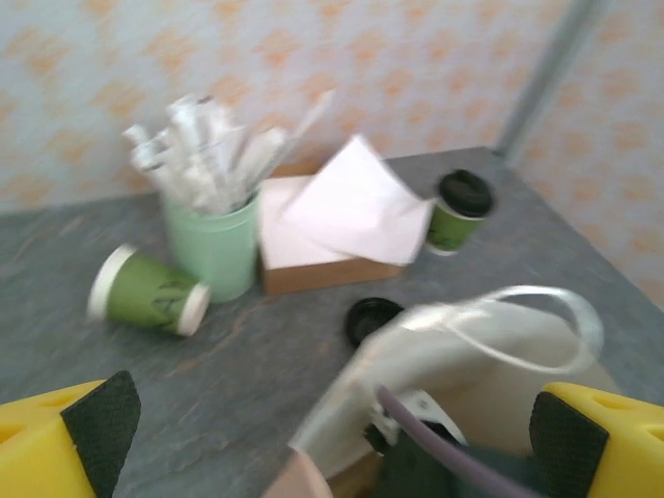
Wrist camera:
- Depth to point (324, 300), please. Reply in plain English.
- Relative to the camera, point (324, 300) sits at a depth of 566 mm.
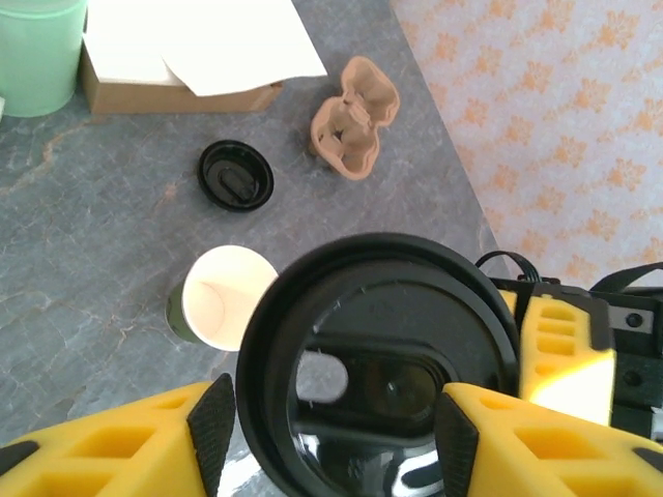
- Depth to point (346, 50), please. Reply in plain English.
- Relative to the camera, point (346, 50) sits at a depth of 671 mm.
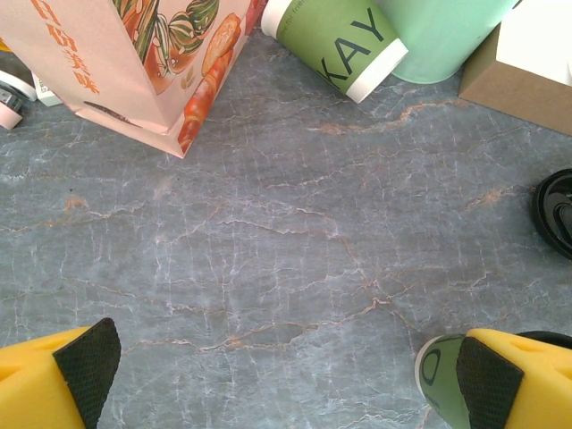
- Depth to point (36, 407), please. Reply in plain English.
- Relative to the camera, point (36, 407) sits at a depth of 67 mm.
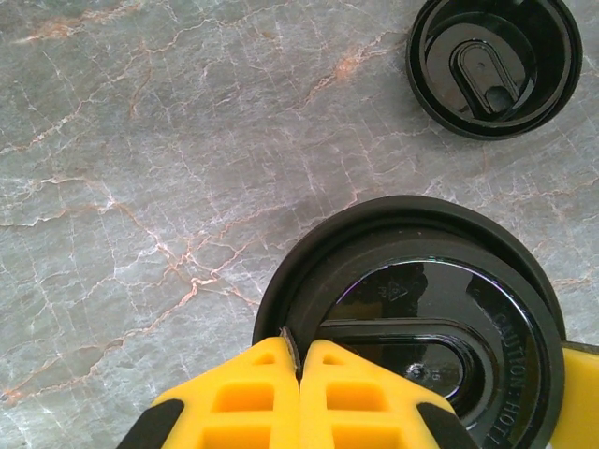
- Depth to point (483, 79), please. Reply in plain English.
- Relative to the camera, point (483, 79) sits at a depth of 206 mm.
